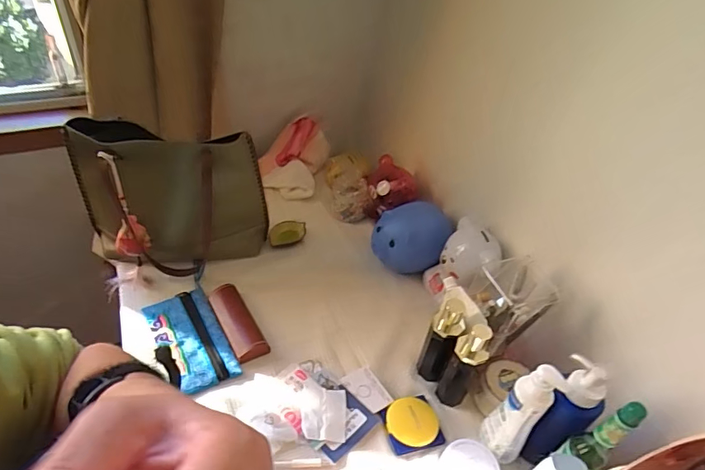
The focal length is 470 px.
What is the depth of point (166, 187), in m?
0.82
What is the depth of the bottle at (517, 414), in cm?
64.1
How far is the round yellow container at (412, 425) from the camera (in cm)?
73.3
